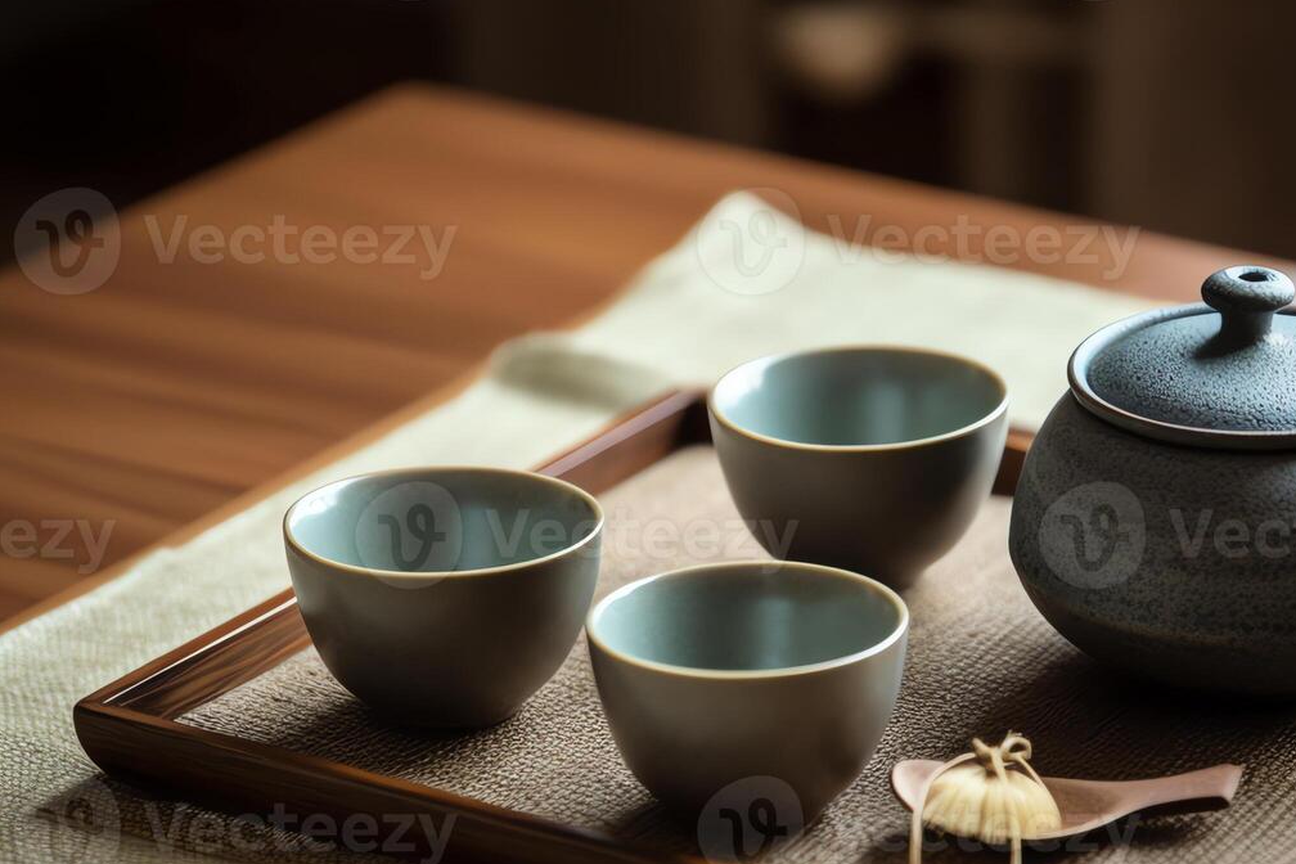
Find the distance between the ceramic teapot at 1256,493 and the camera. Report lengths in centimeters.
About 80 centimeters
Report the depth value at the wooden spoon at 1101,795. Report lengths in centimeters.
About 79 centimeters
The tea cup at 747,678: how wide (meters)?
About 0.07 meters
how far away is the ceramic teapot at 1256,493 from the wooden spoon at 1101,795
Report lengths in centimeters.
About 8 centimeters
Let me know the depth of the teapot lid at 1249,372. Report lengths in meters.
About 0.81 meters
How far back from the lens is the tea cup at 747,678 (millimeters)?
About 745 millimeters
